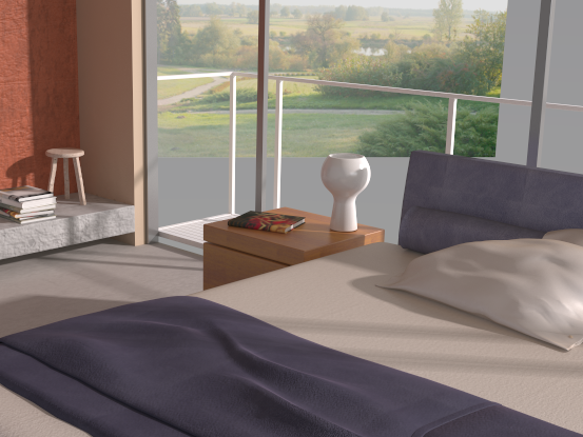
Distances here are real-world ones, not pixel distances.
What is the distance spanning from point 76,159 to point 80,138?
415 millimetres

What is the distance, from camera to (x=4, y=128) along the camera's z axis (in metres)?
5.85

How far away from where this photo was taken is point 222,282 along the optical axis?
169 inches

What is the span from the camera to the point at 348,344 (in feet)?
9.39

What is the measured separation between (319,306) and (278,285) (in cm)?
27

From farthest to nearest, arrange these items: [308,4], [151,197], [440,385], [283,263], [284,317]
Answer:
[308,4]
[151,197]
[283,263]
[284,317]
[440,385]

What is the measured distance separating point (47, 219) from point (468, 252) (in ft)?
10.0

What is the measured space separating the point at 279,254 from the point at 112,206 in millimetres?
2218

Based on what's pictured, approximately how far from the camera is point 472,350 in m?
2.85

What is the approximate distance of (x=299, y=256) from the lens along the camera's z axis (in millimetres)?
3938

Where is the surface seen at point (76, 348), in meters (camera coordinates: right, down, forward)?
(-0.61, 0.37, 2.64)

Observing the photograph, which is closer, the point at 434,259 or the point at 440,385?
the point at 440,385

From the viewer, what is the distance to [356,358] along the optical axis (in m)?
2.73

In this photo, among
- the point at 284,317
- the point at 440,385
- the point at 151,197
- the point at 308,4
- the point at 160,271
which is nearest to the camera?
the point at 440,385

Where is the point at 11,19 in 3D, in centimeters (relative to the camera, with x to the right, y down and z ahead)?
(-173, -123, 575)

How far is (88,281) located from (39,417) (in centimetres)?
302

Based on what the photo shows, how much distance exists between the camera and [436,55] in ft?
76.5

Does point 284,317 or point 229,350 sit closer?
point 229,350

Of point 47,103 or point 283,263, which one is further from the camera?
point 47,103

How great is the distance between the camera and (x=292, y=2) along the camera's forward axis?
73.8 feet

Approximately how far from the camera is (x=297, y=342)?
2.82 m

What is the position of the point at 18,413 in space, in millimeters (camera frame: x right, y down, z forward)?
(-688, 491, 2331)

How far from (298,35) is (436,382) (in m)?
20.7
